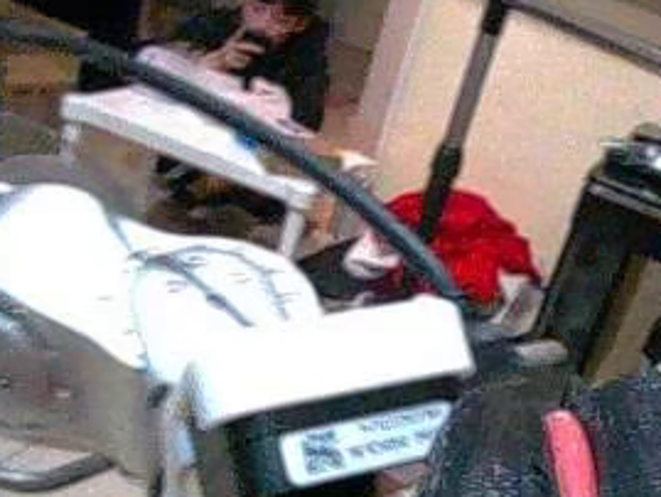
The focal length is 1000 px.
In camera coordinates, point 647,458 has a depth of 7.2 centimeters.
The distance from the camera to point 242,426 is 15.6 centimeters.
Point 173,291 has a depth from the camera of 26.0 centimeters.
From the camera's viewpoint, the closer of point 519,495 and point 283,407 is point 519,495.
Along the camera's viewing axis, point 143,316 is 25.5 centimeters out.
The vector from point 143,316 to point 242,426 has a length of 10.5 centimeters.
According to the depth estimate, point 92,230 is 27.9 centimeters from the camera.
